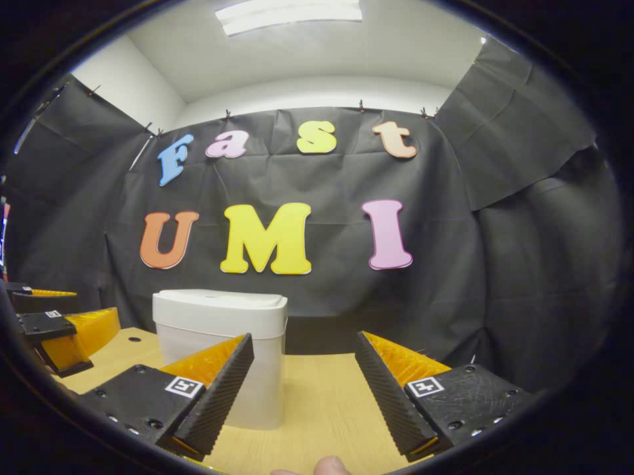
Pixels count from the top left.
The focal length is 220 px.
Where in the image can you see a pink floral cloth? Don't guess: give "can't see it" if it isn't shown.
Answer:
can't see it
